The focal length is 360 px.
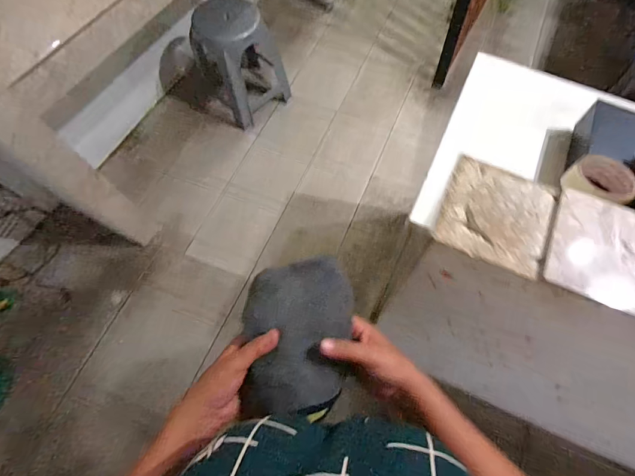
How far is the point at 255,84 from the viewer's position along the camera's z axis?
5.987 feet

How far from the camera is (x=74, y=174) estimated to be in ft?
3.95

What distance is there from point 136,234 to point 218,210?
333 millimetres

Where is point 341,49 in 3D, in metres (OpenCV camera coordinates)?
(0.141, -1.042, 1.970)

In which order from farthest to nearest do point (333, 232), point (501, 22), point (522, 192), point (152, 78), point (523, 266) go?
point (501, 22) → point (152, 78) → point (333, 232) → point (522, 192) → point (523, 266)

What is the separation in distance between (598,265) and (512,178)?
0.14 m

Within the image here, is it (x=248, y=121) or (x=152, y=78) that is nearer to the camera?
(x=248, y=121)

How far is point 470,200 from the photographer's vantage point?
410 mm

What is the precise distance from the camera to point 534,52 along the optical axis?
195.0 centimetres

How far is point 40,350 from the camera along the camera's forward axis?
146.1 cm

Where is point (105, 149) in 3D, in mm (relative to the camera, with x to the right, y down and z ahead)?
(-942, -400, 1736)

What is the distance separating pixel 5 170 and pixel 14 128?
307 mm

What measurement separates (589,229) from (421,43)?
1930 millimetres

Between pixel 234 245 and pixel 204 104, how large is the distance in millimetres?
682

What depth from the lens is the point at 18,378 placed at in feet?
4.63

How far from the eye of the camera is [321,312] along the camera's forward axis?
41.8 centimetres

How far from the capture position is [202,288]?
65.24 inches

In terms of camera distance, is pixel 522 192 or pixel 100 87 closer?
pixel 522 192

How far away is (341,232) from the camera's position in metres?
1.54

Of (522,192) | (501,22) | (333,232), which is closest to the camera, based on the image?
(522,192)

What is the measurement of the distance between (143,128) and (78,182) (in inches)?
25.27

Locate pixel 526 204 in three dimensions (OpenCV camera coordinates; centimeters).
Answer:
(25.1, -4.0, 40.0)

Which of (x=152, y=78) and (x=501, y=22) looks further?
(x=501, y=22)
